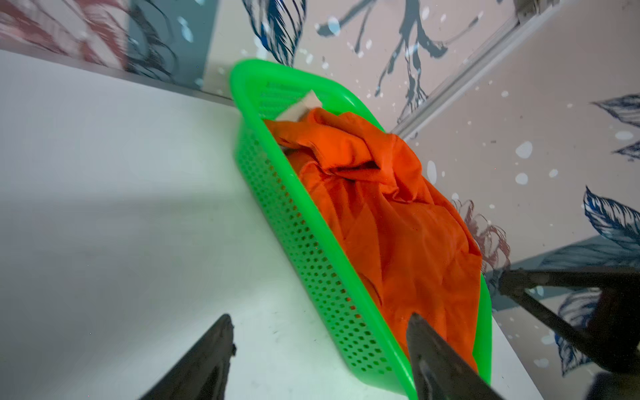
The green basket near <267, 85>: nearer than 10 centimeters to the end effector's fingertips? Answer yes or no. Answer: no
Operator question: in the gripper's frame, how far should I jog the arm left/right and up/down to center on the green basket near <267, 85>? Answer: 5.6 centimeters to the left and 7.7 centimeters up
